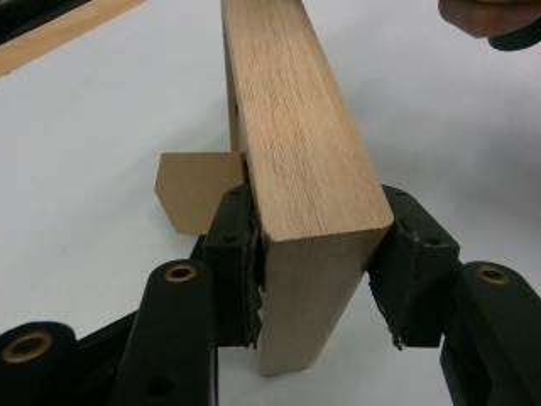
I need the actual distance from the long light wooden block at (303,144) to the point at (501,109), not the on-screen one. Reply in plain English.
The actual distance between the long light wooden block at (303,144) and the point at (501,109) is close to 0.242 meters.
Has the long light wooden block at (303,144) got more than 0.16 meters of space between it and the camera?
No.
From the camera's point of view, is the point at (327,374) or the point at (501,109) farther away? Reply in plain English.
Between the point at (501,109) and the point at (327,374), the greater distance from the camera belongs to the point at (501,109).
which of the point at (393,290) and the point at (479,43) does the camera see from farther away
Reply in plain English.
Measured from the camera, the farther of the point at (393,290) and the point at (479,43) is the point at (479,43).
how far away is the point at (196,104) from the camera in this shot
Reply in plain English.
The camera is separated from the point at (196,104) by 0.278 meters.
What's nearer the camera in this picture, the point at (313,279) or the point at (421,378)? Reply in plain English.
Checking the point at (313,279) against the point at (421,378), the one with less depth is the point at (313,279).
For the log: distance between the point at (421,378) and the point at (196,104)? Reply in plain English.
In the real scene, the point at (421,378) and the point at (196,104) are separated by 0.229 meters, point to point.
